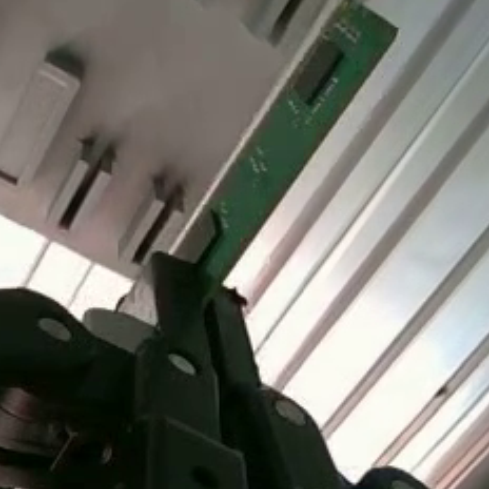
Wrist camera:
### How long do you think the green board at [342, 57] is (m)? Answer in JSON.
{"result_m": 0.057}

